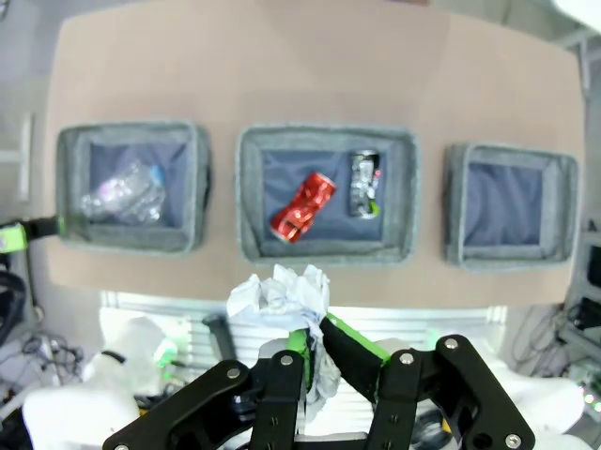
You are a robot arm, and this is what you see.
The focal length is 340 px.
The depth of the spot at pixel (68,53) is 21.5 inches.
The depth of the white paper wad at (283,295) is 5.5 inches.
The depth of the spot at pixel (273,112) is 22.8 inches.
